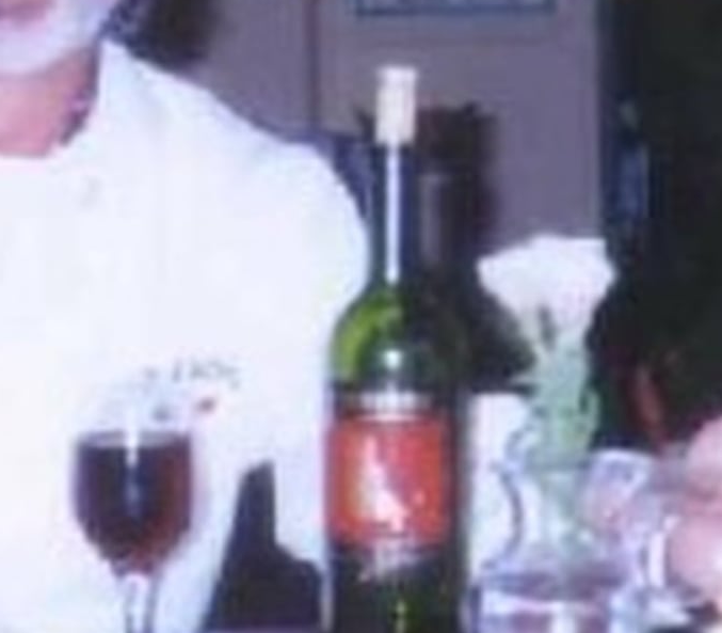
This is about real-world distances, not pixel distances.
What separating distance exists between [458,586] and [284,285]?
2.26 feet

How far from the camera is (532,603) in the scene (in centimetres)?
177

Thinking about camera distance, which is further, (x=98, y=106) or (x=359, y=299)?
(x=98, y=106)

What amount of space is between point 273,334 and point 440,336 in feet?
1.86

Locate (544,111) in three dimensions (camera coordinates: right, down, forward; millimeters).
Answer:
(443, -495, 7179)

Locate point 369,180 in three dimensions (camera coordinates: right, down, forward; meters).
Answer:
(0.01, -0.09, 2.05)

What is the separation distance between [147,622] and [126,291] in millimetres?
485

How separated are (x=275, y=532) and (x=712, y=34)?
473cm

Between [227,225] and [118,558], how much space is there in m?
0.69

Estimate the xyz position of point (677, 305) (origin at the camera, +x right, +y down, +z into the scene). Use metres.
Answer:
(0.79, -0.03, 7.47)

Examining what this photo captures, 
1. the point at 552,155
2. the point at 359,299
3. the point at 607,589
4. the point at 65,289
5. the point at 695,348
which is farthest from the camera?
the point at 552,155

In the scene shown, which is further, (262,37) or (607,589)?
(262,37)

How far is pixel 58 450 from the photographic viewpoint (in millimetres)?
2423

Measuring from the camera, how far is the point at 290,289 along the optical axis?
261 cm

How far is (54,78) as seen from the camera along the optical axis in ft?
8.36

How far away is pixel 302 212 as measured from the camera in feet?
8.66

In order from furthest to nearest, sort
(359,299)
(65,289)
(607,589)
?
(65,289), (359,299), (607,589)

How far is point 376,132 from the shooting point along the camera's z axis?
194 centimetres

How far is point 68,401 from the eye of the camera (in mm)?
2453

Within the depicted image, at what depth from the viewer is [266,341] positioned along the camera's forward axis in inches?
102

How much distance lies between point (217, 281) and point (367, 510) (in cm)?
75

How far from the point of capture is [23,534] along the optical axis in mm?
2409

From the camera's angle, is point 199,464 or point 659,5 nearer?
point 199,464
